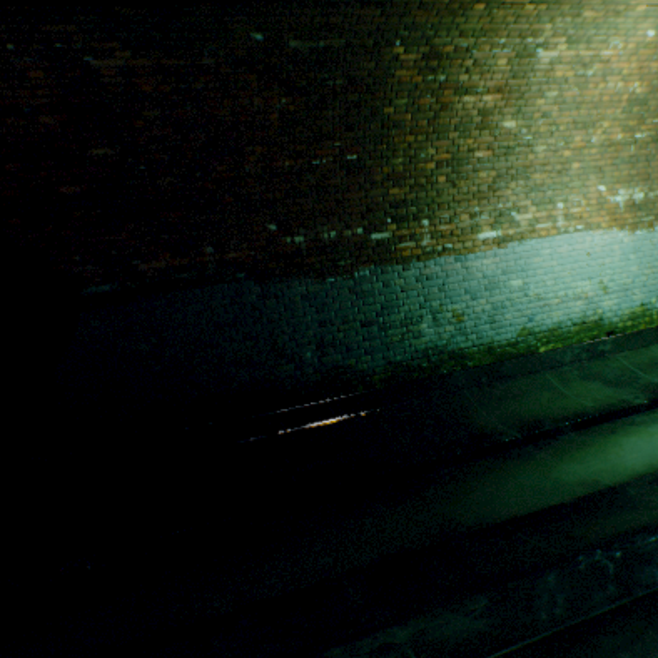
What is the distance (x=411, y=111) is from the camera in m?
6.42

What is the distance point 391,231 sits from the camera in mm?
6985

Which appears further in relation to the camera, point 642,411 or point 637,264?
point 637,264

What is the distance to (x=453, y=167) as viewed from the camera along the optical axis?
22.9ft

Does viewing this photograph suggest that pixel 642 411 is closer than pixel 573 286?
Yes

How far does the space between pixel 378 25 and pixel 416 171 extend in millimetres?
1930

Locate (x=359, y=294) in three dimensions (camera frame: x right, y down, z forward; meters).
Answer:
(0.43, -0.48, 6.96)

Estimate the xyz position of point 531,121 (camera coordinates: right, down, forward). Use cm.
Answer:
(279, -287, 693)

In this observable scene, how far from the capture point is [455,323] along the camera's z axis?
7.27 metres

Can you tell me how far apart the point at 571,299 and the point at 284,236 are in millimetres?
4349

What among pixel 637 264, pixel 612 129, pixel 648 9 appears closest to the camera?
pixel 648 9

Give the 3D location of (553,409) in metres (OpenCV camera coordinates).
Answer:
(2.83, 0.99, 6.50)

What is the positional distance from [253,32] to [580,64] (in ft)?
13.9

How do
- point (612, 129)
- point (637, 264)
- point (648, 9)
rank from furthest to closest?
point (637, 264) > point (612, 129) > point (648, 9)

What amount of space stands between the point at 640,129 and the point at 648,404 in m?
4.19

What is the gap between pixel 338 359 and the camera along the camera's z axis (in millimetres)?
6939

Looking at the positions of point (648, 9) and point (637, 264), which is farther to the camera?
point (637, 264)

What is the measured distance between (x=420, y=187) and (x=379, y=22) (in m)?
2.16

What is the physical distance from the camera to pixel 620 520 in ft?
11.7

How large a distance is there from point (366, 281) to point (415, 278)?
0.68 m

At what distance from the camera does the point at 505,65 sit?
6.25m

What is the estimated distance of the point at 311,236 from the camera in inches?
266

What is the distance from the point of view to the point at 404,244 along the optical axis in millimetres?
7042
